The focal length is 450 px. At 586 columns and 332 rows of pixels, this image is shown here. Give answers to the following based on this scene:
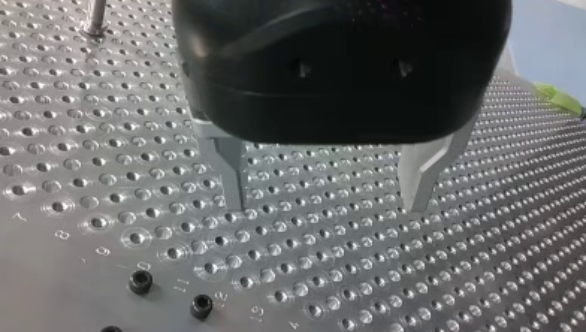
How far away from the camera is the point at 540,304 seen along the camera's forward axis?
1.081ft

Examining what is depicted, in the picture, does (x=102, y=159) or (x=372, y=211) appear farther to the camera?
(x=372, y=211)

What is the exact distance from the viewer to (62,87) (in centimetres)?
29.4

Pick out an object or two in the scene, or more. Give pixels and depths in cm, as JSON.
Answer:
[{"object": "post", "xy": [96, 11], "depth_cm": 34.1}]

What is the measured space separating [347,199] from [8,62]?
0.787ft

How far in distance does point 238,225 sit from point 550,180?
0.407 metres

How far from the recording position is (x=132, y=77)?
331 mm

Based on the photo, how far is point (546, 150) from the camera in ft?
1.905

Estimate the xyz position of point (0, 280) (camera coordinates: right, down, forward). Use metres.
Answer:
(-0.121, 0.047, 0.187)

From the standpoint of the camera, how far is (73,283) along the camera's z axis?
0.199m

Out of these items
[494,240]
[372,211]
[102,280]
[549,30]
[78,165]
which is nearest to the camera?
[102,280]

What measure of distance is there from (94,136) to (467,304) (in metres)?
0.257

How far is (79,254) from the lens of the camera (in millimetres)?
210

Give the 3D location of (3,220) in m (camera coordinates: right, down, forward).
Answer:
(-0.132, 0.025, 0.207)

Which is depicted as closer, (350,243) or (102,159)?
(102,159)

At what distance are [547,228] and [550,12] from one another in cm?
89.8

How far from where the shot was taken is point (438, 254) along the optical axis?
32.5 cm

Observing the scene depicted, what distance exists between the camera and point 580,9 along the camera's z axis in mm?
1166
